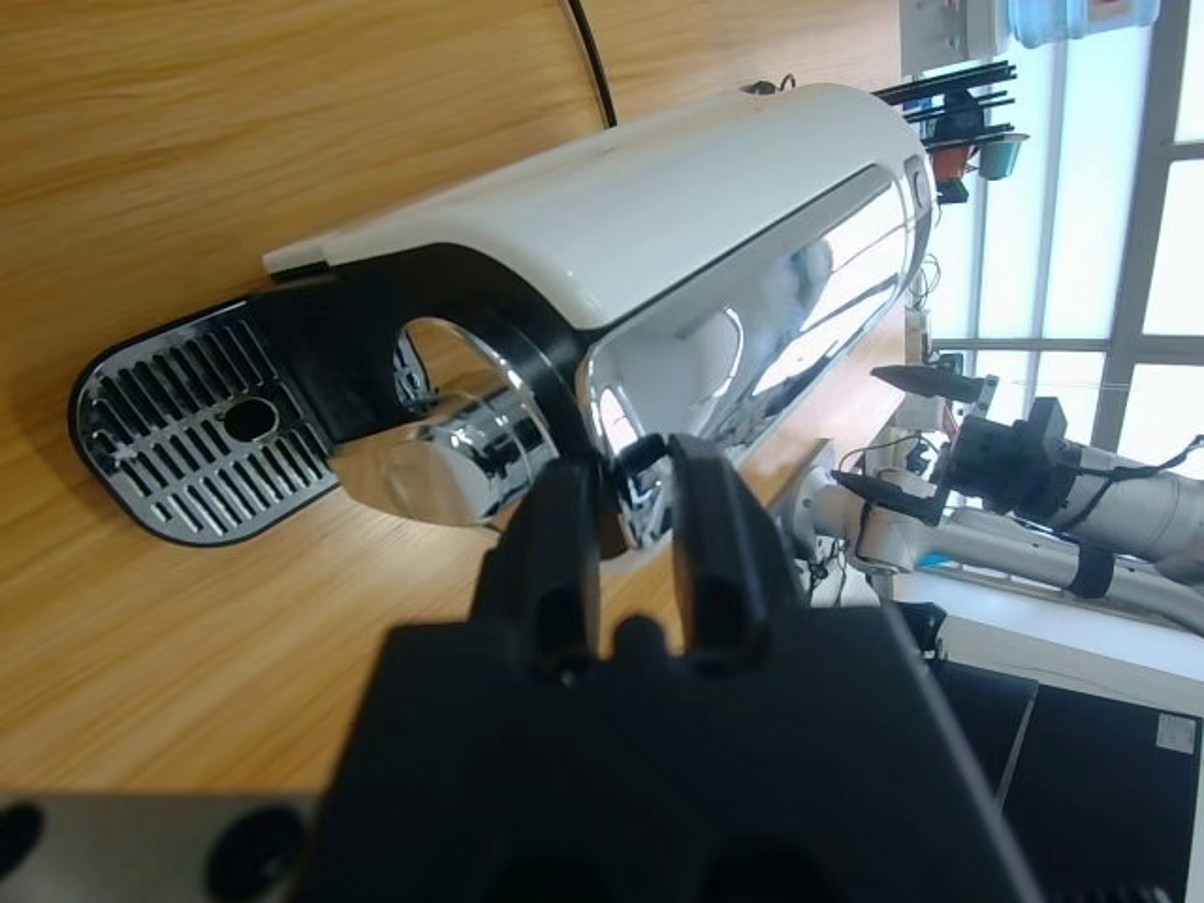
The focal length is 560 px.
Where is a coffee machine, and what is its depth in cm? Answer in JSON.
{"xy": [659, 277], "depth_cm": 12.0}
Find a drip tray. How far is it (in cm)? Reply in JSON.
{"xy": [194, 431], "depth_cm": 21.2}
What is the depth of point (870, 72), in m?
0.66
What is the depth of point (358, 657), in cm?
30.8
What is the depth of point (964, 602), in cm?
267.3
